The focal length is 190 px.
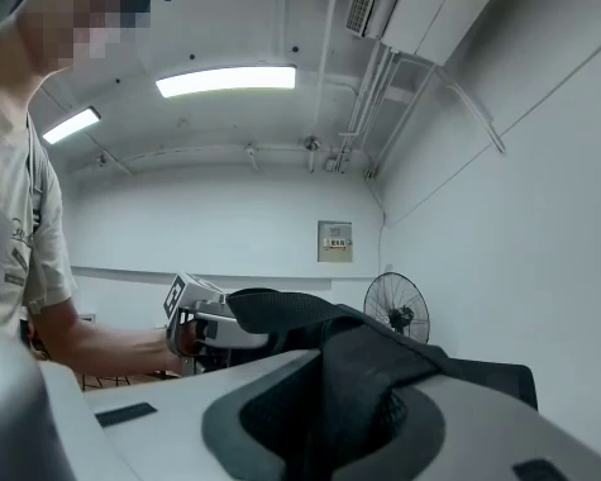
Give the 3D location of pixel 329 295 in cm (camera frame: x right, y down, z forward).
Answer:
(35.7, 69.2, 230.7)

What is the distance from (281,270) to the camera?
2337 millimetres

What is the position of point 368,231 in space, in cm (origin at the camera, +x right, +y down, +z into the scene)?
(92.3, -14.0, 247.9)

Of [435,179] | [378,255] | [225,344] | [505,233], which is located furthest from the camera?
[378,255]

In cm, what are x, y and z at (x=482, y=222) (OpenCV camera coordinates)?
(115.2, -14.7, 89.2)

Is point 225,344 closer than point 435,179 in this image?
Yes

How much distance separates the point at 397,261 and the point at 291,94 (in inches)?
88.60

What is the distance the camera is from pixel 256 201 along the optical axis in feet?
8.454

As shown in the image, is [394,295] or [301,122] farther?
[301,122]

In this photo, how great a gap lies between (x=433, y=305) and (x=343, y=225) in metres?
1.501

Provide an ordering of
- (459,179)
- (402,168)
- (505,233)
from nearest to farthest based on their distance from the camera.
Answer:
(505,233), (459,179), (402,168)

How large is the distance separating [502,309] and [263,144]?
2.784 m

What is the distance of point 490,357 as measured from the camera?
2.244 ft

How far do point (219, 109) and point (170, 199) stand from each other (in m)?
1.413

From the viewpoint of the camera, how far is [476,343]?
0.820m

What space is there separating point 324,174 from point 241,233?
1436 millimetres

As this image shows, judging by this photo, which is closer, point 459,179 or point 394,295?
point 459,179

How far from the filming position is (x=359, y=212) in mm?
2557

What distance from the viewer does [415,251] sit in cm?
167.7

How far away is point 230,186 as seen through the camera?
2.638 metres

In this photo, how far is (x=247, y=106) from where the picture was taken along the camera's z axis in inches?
80.26

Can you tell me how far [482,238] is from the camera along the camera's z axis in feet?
2.917

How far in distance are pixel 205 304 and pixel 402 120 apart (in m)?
2.359
